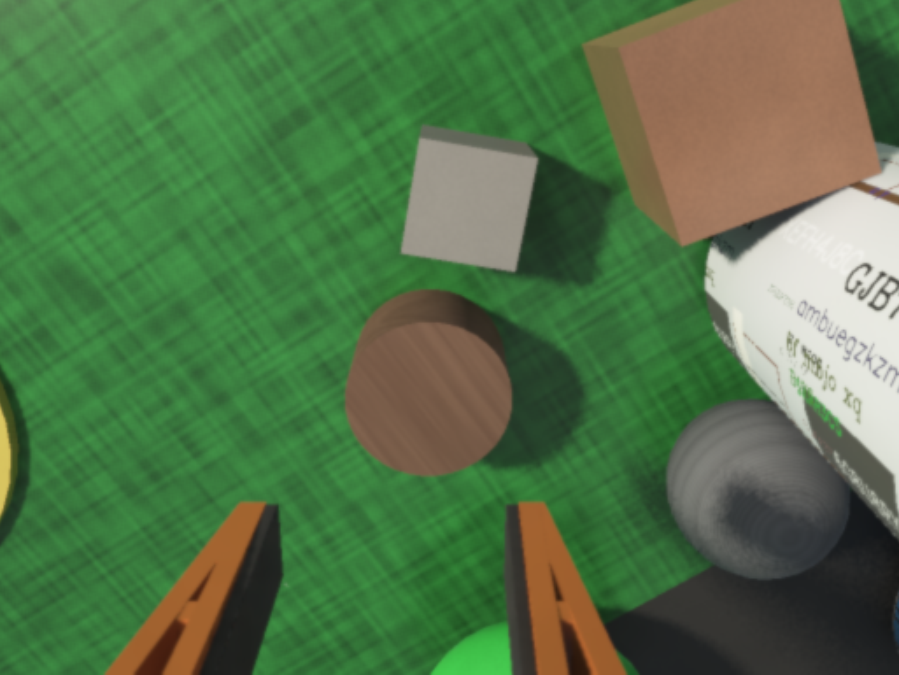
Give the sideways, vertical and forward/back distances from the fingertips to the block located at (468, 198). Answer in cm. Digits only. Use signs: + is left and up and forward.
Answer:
(-1.2, +3.7, +6.8)
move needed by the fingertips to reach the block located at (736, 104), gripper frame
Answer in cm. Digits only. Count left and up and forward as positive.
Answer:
(-6.3, +5.8, +5.4)
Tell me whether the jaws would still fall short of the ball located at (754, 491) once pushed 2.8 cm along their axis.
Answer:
Yes.
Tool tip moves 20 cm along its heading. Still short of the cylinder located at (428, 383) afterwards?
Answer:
No.
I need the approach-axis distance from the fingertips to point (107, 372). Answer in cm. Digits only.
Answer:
9.1
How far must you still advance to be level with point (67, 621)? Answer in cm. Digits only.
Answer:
8.9
